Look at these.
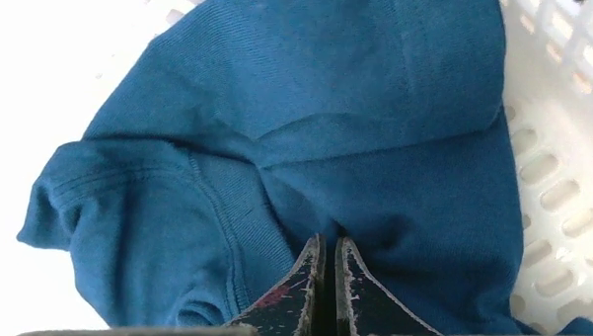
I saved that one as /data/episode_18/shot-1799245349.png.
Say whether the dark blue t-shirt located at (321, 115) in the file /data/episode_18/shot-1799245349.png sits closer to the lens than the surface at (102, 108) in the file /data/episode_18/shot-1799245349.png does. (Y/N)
Y
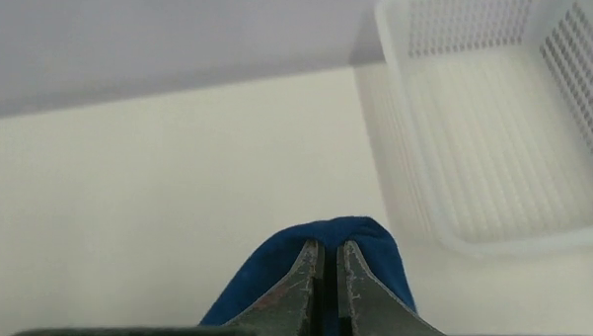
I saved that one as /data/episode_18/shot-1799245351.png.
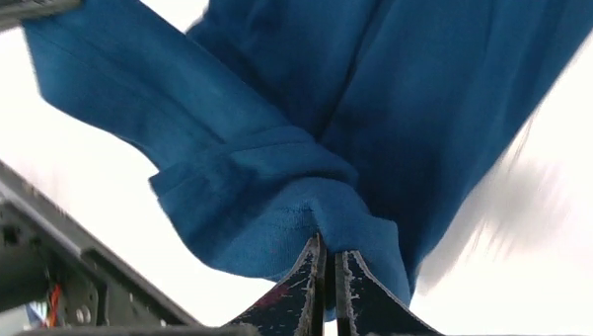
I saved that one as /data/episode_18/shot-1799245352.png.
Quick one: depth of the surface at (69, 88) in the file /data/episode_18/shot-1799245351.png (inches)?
24.4 inches
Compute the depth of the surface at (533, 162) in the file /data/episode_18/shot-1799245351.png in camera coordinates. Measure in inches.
19.5 inches
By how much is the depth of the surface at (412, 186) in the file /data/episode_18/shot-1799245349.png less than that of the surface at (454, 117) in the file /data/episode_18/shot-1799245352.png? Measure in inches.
2.2 inches
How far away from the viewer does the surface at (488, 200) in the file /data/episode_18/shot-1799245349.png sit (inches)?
4.8 inches
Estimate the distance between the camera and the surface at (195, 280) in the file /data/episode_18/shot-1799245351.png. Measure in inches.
18.8 inches
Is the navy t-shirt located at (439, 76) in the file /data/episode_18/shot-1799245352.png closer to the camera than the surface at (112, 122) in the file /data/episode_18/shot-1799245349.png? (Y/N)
N
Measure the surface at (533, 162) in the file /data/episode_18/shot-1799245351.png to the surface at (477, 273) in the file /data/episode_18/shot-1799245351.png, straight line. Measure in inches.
6.4 inches
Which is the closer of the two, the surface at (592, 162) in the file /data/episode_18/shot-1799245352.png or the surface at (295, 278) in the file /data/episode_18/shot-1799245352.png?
the surface at (295, 278) in the file /data/episode_18/shot-1799245352.png
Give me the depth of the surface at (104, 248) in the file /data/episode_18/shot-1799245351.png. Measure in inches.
20.0 inches
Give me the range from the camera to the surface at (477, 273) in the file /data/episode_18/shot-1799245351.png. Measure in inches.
17.3 inches
